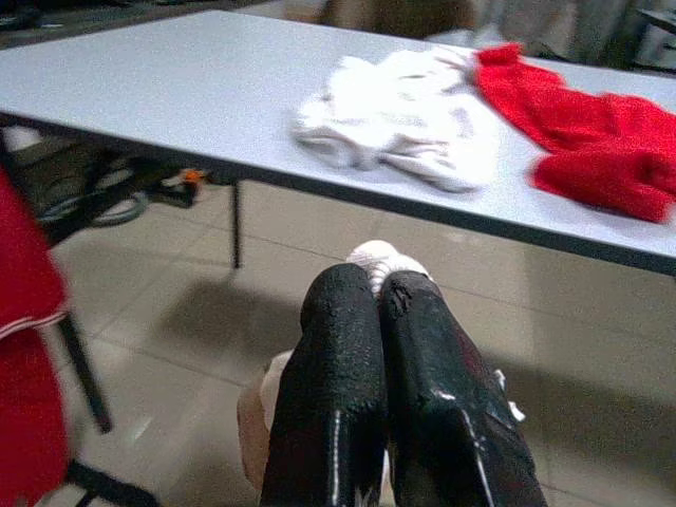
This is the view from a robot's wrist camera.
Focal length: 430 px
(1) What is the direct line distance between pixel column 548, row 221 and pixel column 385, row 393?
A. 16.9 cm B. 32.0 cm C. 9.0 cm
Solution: B
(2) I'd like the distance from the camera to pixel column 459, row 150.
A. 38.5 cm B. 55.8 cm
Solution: A
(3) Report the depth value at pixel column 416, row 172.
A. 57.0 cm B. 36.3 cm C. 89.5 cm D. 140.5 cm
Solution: B
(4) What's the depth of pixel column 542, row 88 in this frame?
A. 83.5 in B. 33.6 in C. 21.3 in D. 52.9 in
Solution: C
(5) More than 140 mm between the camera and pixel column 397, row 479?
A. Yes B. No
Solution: B
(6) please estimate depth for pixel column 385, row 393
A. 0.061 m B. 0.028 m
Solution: A
